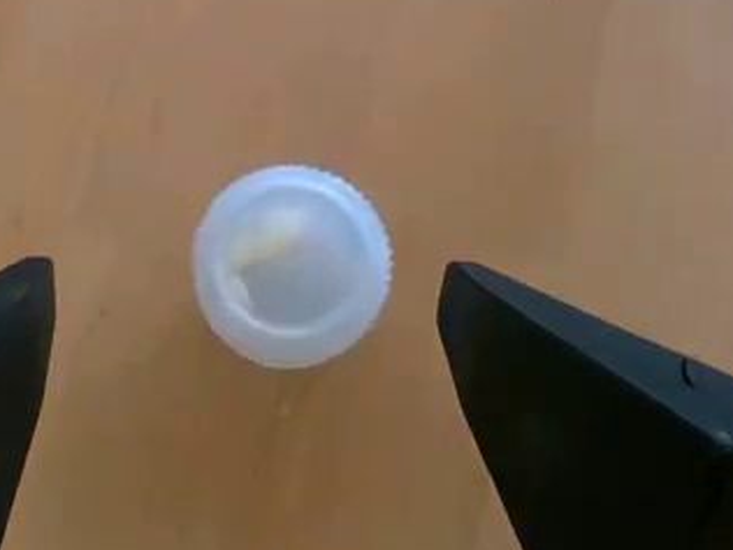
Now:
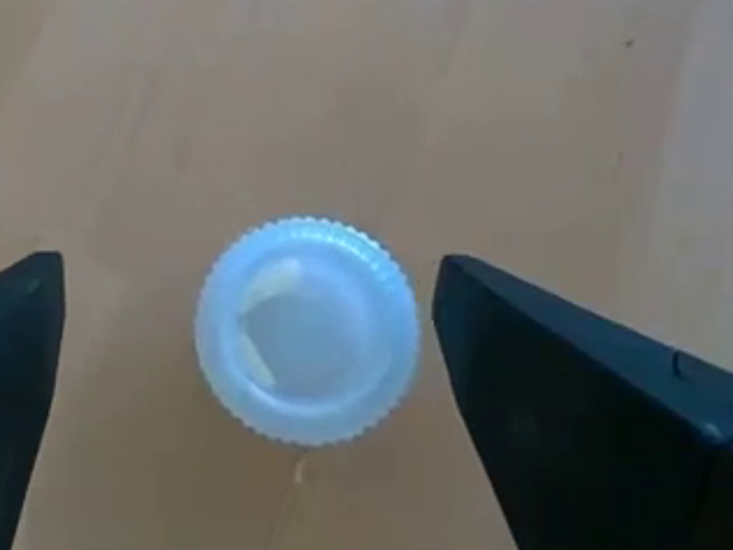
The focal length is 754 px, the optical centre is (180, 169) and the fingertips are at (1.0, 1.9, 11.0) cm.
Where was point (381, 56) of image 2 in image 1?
[330, 24]
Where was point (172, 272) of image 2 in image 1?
[157, 233]
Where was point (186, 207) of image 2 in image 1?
[165, 173]
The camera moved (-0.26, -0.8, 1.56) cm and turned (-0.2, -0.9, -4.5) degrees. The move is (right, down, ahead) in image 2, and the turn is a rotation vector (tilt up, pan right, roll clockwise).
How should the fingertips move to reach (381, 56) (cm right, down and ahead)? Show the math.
Same point in image 1: (330, 24)
Lens distortion: small
With the camera's turn undone = (330, 24) rotated by (0.2, 0.9, 4.5) degrees = (354, 34)
Shift in x = 354 - 381 = -27 px
Pixels from centre = 354 - 180 = 174 px
Depth = (focal length · move right - pixels from centre · move ahead) / shift = (754 · (-0.26) - 174 · 1.56) / (-27) = (-196.04 - 271.44) / (-27) = -467.48 / (-27) = 17.3 cm
Right of the camera = (x - centre x) · depth / focal length = (381 - 180) · 17.3 / 754 = 4.6 cm
Down from the camera = (y - centre y) · depth / focal length = (56 - 169) · 17.3 / 754 = -2.6 cm
From the fingertips = (right, down, depth) - fingertips = (4.6, -2.6, 17.3) - (1.0, 1.9, 11.0) = (3.6, -4.5, 6.3) cm
Would the fingertips close on that exact spot? no
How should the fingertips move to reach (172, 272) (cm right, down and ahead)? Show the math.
Same point in image 1: (157, 233)
Lens distortion: small
With the camera's turn undone = (157, 233) rotated by (0.2, 0.9, 4.5) degrees = (164, 229)
Shift in y = 229 - 272 = -43 px
Pixels from centre = 229 - 169 = 60 px
Depth = (focal length · move down - pixels from centre · move ahead) / shift = (754 · (-0.8) - 60 · 1.56) / (-43) = (-603.2 - 93.6) / (-43) = -696.8 / (-43) = 16.2 cm
Right of the camera = (x - centre x) · depth / focal length = (172 - 180) · 16.2 / 754 = -0.2 cm
Down from the camera = (y - centre y) · depth / focal length = (272 - 169) · 16.2 / 754 = 2.2 cm
From the fingertips = (right, down, depth) - fingertips = (-0.2, 2.2, 16.2) - (1.0, 1.9, 11.0) = (-1.2, 0.3, 5.2) cm
Would the fingertips close on that exact spot? no
